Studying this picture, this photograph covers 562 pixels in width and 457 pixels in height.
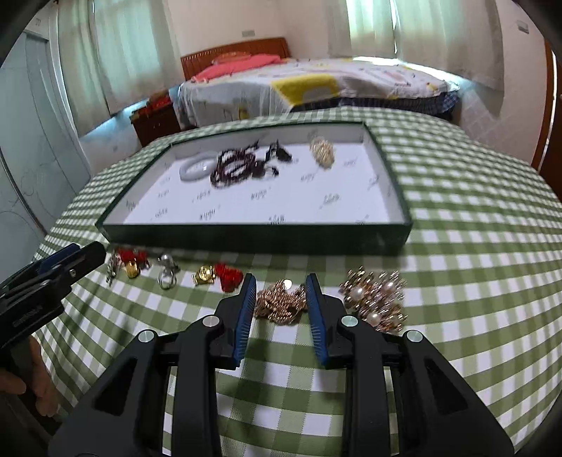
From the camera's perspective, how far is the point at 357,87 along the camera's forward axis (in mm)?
602

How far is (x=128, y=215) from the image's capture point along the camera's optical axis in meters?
0.25

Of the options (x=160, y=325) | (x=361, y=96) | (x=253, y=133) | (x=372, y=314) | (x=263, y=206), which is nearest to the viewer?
(x=372, y=314)

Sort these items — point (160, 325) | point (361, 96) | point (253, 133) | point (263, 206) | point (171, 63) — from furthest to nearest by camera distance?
1. point (171, 63)
2. point (361, 96)
3. point (253, 133)
4. point (263, 206)
5. point (160, 325)

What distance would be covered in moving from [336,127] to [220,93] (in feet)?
2.62

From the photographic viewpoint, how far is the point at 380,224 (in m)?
0.13

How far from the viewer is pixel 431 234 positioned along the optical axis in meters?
0.16

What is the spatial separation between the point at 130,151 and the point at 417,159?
2694 millimetres

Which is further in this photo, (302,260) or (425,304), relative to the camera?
(302,260)

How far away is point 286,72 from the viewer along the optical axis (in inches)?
26.16

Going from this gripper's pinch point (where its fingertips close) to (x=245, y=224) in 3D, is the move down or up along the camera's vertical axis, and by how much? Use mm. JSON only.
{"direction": "up", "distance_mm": 38}

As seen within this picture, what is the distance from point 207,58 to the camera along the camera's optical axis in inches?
70.20

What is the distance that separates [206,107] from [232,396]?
4.414 feet

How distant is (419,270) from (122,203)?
348mm

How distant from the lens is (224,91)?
2.532ft

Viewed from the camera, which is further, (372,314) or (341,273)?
(341,273)

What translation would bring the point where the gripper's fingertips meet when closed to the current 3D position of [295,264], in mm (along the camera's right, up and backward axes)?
(10, 8, -34)

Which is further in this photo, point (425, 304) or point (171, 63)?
point (171, 63)

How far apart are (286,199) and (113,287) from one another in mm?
206

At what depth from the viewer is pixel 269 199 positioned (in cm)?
22.3

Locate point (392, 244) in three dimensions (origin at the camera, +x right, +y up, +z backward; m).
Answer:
(0.080, -0.012, -0.142)

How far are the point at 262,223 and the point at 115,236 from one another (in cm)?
19.4

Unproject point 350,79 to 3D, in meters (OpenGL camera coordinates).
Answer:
(0.232, 0.492, -0.578)

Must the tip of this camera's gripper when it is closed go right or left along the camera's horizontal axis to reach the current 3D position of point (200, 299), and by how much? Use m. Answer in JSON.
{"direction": "left", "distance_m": 0.063}

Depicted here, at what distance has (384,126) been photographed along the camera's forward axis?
320 mm

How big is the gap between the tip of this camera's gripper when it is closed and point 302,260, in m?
0.04

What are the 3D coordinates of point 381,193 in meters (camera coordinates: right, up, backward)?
(0.101, 0.034, -0.202)
